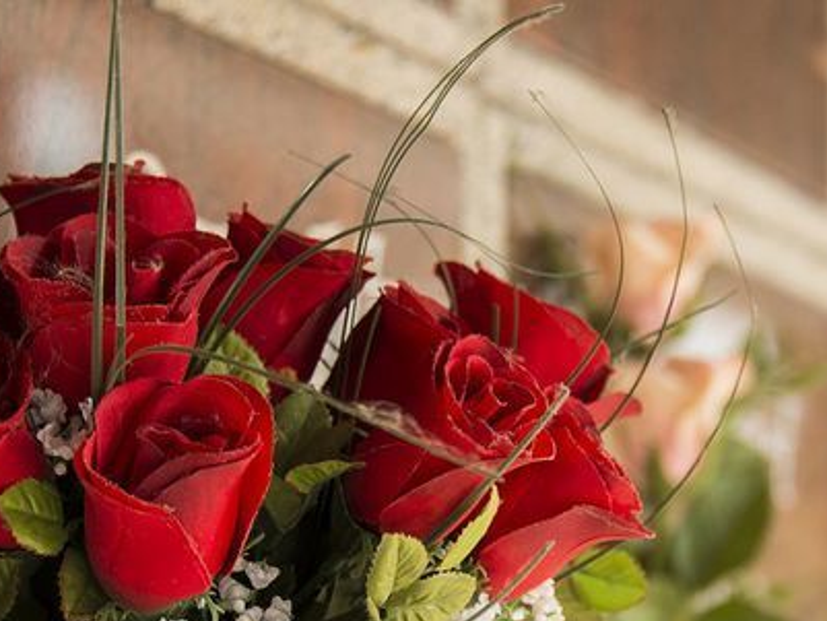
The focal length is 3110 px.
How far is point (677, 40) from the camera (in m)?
1.54
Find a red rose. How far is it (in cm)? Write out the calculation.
Position in the image: (479, 442)
Endpoints: (355, 331), (590, 545)
Apparent size = √((590 − 355)² + (545 − 331)²) = 318 px
Real size ≈ 10.4 cm
Depth = focal length × real size ÷ apparent size = 3110 × 10.4 ÷ 318 = 101.7 cm
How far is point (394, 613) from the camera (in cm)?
99.2
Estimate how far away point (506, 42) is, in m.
1.39
